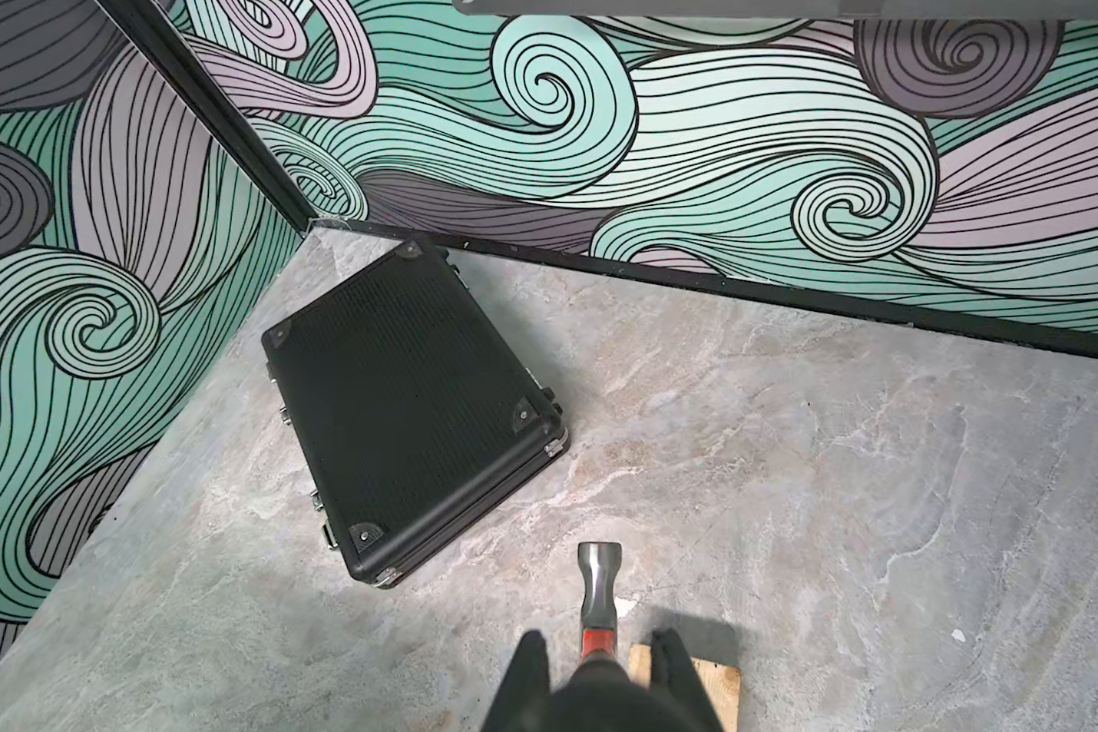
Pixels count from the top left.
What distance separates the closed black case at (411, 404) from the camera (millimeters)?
486 millimeters
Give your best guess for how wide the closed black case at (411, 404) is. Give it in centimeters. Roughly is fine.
21 centimeters
